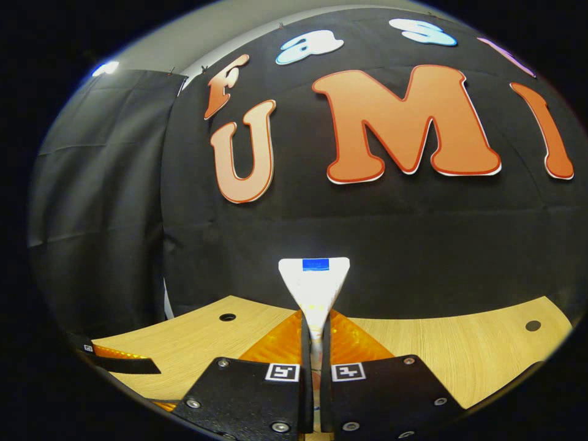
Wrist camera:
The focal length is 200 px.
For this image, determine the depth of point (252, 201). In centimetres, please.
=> About 50.6 centimetres.
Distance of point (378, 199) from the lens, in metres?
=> About 0.332 metres.
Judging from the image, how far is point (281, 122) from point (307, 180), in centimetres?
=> About 18.3 centimetres.
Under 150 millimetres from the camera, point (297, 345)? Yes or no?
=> Yes.
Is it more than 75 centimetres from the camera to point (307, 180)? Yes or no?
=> No.
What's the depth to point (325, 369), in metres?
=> About 0.061 metres.
